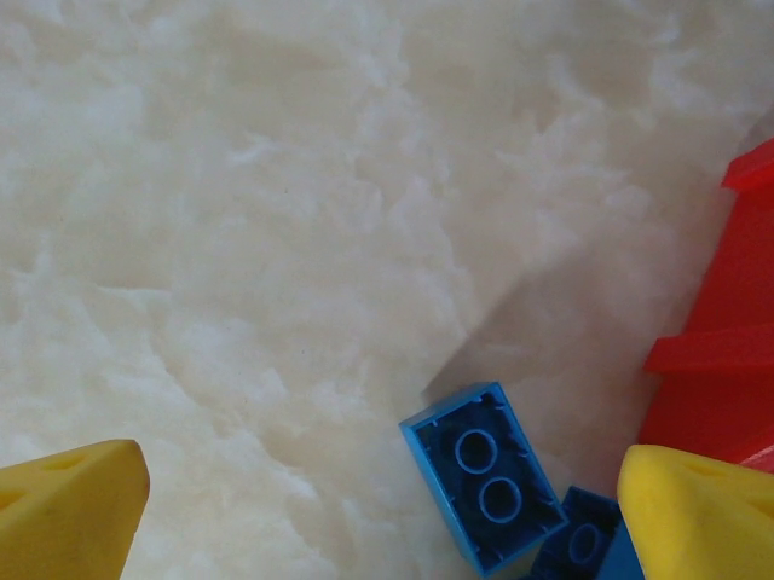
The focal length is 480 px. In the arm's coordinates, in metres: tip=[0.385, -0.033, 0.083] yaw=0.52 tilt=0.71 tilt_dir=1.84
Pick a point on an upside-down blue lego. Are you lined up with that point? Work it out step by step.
Upside-down blue lego: pixel (484, 477)
Spot straight below the gripper: (339, 441)
Gap right in the picture ≈ 0.043 m
Gap up in the picture ≈ -0.010 m
Picture right, in the arm's axes = (cos(yaw), sin(yaw)) = (cos(0.52), sin(0.52)) = (0.868, 0.497)
Picture up, in the arm's axes = (-sin(yaw), cos(yaw)) = (-0.497, 0.868)
Move = gap right * picture right + gap up * picture up = 0.043 * (0.868, 0.497) + (-0.010) * (-0.497, 0.868) = (0.042, 0.013) m
Target = tip + move = (0.385, -0.033) + (0.042, 0.013) = (0.427, -0.020) m
Length of the move = sqrt(0.042^2 + 0.013^2) = 0.044 m
Lined up (within 0.02 m)? 0.044 >= 0.02, so no
